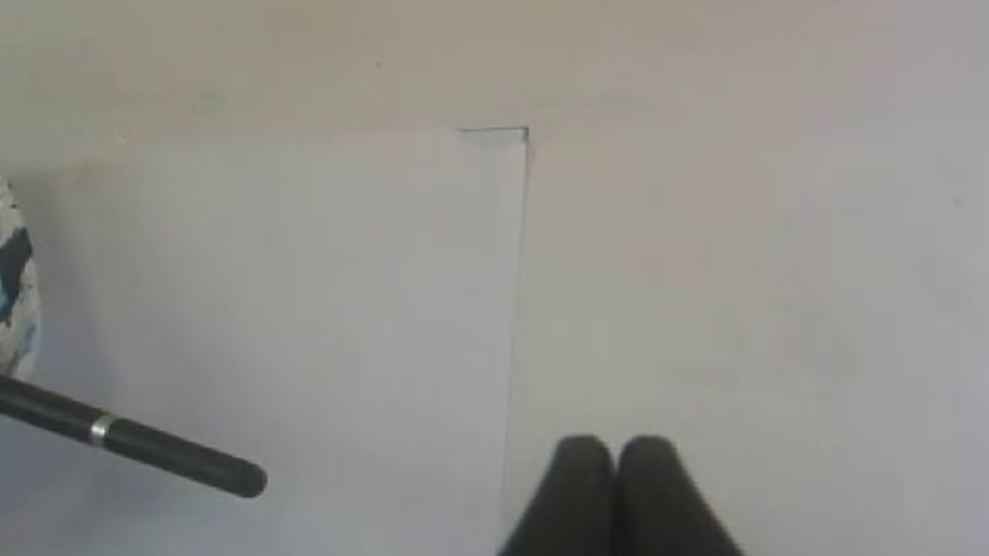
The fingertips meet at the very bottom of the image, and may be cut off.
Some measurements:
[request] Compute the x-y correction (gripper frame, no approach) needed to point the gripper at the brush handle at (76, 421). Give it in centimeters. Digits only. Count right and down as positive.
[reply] (-14, 7)
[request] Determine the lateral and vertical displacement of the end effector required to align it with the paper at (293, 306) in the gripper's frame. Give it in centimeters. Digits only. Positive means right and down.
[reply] (-11, 9)
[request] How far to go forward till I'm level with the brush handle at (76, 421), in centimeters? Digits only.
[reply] 15
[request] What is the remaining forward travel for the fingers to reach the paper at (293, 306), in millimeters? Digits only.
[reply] 262
